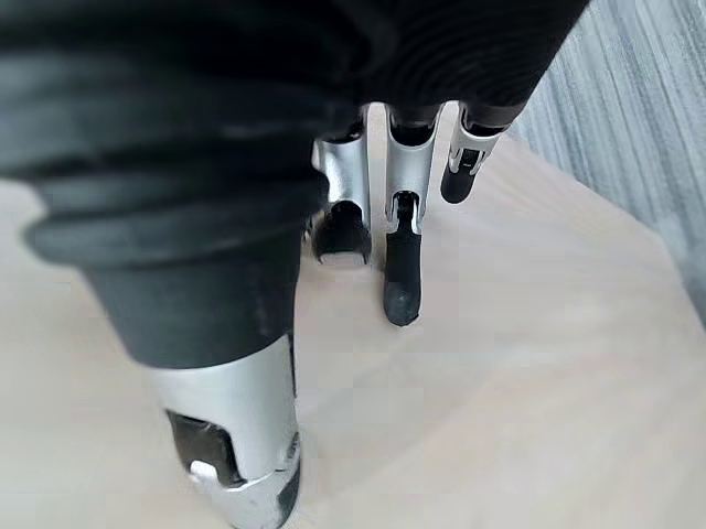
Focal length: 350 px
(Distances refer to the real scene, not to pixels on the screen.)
distance from the spot at pixel [330, 65] to the spot at pixel [29, 487]? A rough figure will do.
About 0.13 m
what depth is the spot at pixel [29, 487] at
A rough figure will do.
About 0.09 m
Depth check: is the spot at pixel [366, 88] in front of the spot at pixel [20, 203] from the camera's point of view?
Yes
Range to the spot at pixel [154, 461]? A rough figure will do.
About 0.10 m
Camera distance of the spot at pixel [330, 65]? A rough figure will do.
About 0.05 m
how far apart the spot at pixel [20, 203] and the spot at pixel [177, 349]
A rough figure will do.
About 0.11 m
